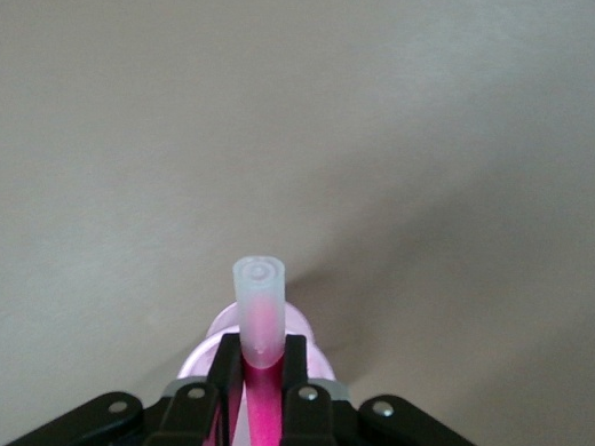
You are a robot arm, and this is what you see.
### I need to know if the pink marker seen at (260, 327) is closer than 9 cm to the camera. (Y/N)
N.

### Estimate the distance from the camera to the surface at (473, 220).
Around 34.7 cm.

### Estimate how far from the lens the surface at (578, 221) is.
Around 35.2 cm.

